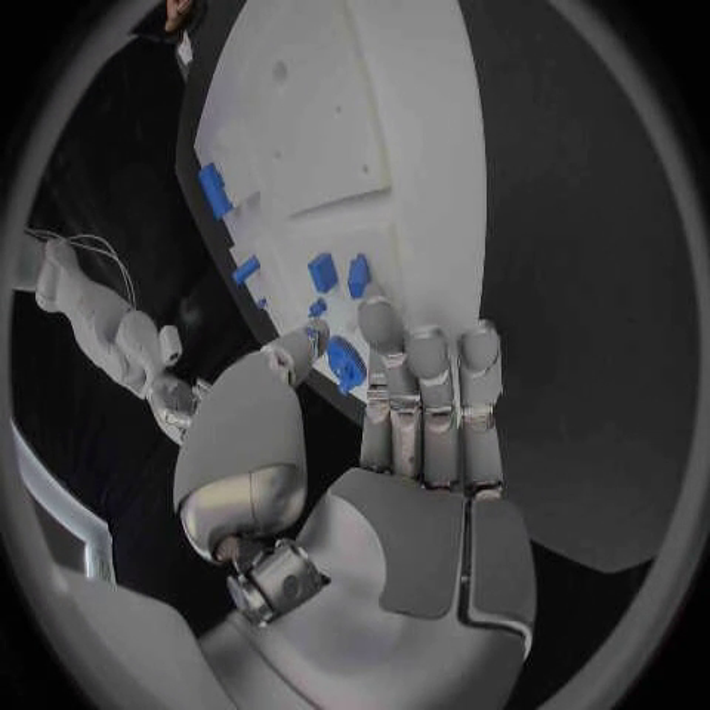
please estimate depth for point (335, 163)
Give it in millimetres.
98 mm.
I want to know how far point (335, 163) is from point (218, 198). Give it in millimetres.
200 mm.
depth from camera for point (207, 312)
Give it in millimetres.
957 mm.
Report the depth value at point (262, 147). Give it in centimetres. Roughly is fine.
12 cm.
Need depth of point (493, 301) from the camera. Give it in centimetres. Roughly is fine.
10 cm.
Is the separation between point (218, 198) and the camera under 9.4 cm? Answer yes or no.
No.
